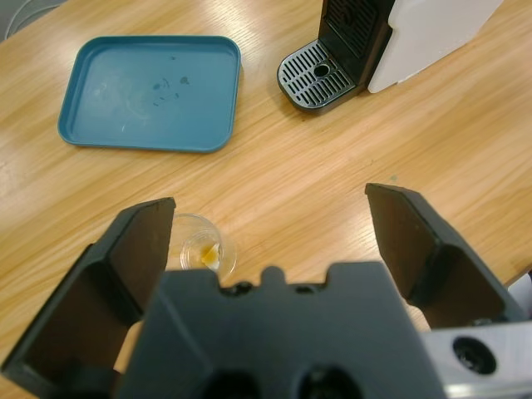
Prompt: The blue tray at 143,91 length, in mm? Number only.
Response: 241

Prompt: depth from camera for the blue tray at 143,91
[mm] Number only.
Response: 342

